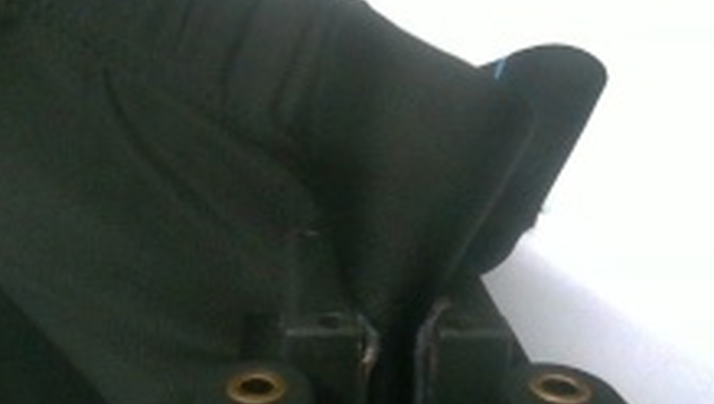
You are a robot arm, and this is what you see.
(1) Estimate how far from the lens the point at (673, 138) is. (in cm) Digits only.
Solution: 24.7
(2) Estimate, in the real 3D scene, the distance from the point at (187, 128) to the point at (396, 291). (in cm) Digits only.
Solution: 5.8
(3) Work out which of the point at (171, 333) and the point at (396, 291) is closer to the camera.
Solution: point at (396, 291)
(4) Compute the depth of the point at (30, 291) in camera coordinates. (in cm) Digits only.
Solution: 13.3
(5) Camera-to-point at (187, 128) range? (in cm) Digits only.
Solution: 12.9
